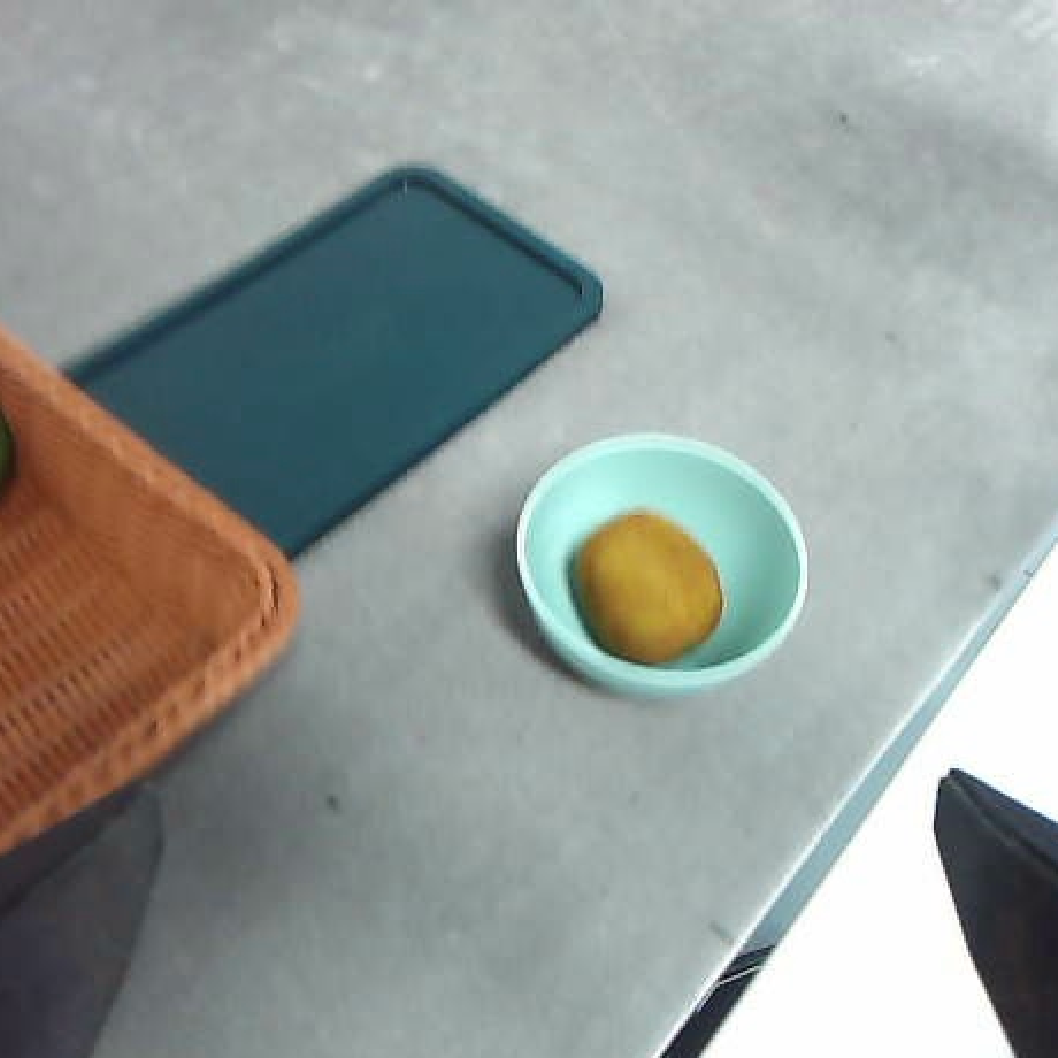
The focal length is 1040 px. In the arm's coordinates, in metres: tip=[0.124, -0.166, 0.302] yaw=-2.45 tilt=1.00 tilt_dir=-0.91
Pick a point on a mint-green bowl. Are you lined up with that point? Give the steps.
Mint-green bowl: at (686, 481)
Spot straight below the gripper: below the image
Gap right in the image: about 0.069 m
Gap up in the image: about 0.259 m
Image right, in the arm's axes = (cos(yaw), sin(yaw)) = (cos(-2.45), sin(-2.45)) = (-0.770, -0.638)
Image up, in the arm's axes = (-sin(yaw), cos(yaw)) = (0.638, -0.770)
Move = gap right * image right + gap up * image up = 0.069 * (-0.770, -0.638) + 0.259 * (0.638, -0.770) = (0.112, -0.243) m
Goal = tip + move = (0.124, -0.166) + (0.112, -0.243) = (0.236, -0.409) m
Distance to move = sqrt(0.112^2 + (-0.243)^2) = 0.268 m
Lined up (within 0.02 m)? 0.268 >= 0.02, so no
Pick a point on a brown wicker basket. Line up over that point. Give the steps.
Brown wicker basket: at (93, 610)
Spot straight below the gripper: below the image
Gap right in the image: about -0.187 m
Gap up in the image: about 0.196 m
Image right, in the arm's axes = (cos(yaw), sin(yaw)) = (cos(-2.45), sin(-2.45)) = (-0.770, -0.638)
Image up, in the arm's axes = (-sin(yaw), cos(yaw)) = (0.638, -0.770)
Move = gap right * image right + gap up * image up = -0.187 * (-0.770, -0.638) + 0.196 * (0.638, -0.770) = (0.269, -0.032) m
Goal = tip + move = (0.124, -0.166) + (0.269, -0.032) = (0.393, -0.198) m
Distance to move = sqrt(0.269^2 + (-0.032)^2) = 0.271 m
Lined up before moving (within 0.02 m)? 0.271 >= 0.02, so no
